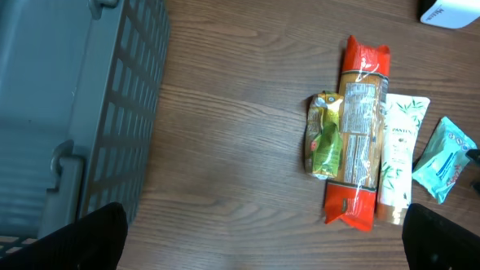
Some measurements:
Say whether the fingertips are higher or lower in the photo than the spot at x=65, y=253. higher
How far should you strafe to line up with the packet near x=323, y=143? 92 mm to the right
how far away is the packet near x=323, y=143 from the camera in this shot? ~391 mm
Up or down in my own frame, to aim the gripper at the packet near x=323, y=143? down
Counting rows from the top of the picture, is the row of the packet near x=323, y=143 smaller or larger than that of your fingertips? smaller
